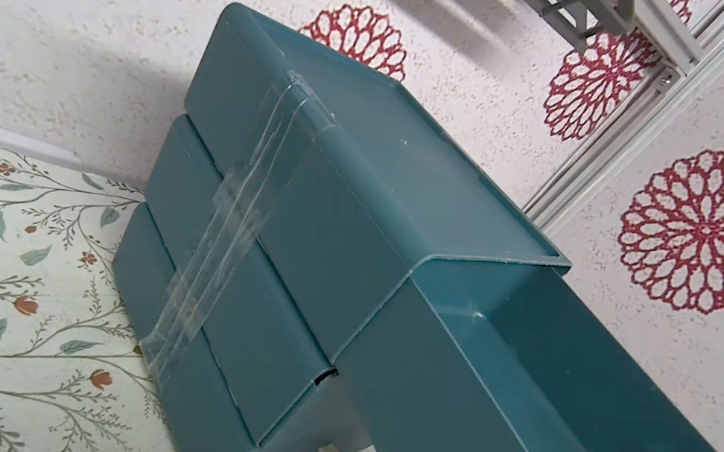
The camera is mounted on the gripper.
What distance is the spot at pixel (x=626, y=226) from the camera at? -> 80.7 cm
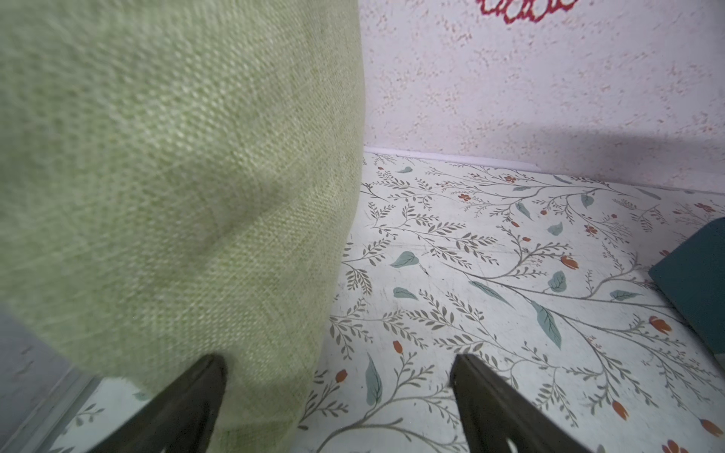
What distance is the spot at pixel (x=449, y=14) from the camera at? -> 32.5 cm
